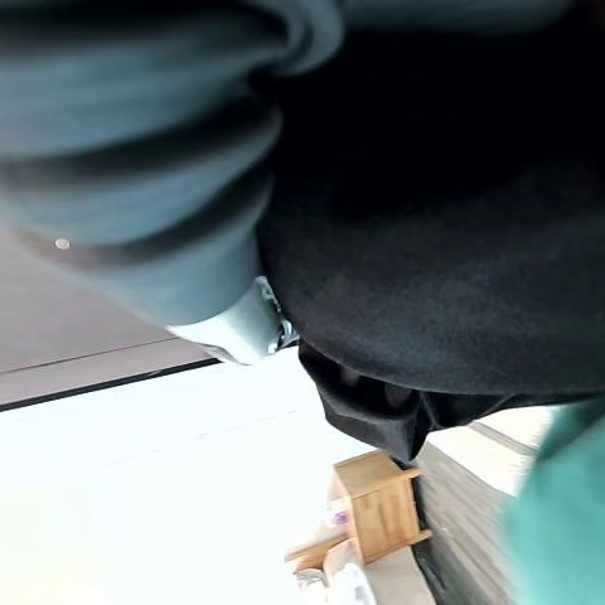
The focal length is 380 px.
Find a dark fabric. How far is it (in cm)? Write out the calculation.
Pixel: (469, 240)
Endpoints: (472, 38), (529, 393)
Size in pixels = sqrt((529 - 472)**2 + (393 - 38)**2) = 360 px
Actual size ~ 6.4 cm
Distance from the camera = focal length * actual size / size in pixels = 380 * 6.4 / 360 = 6.8 cm
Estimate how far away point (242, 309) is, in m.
0.088
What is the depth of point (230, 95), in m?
0.055
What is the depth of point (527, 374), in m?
0.074
